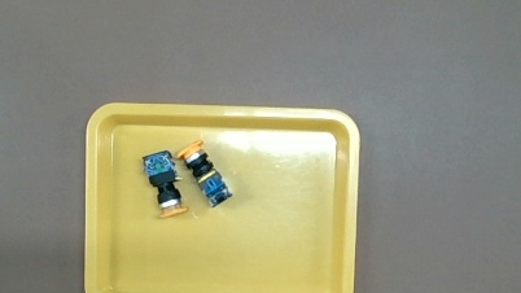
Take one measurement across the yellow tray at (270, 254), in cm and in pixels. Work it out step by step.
True size: about 33.1 cm
Edges: (86, 209), (356, 216)
Size in pixels = sqrt((356 - 86)^2 + (216 - 209)^2) = 270 px
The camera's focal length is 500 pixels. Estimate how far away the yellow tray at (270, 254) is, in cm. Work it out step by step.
Distance from the camera = focal length * true size / size in pixels = 500 * 33.1 / 270 = 61.3 cm
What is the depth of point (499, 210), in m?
0.639
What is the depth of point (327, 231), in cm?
64.4
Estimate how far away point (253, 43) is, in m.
0.629
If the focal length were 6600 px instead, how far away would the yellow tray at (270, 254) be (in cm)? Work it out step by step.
Distance from the camera = focal length * true size / size in pixels = 6600 * 33.1 / 270 = 809.1 cm
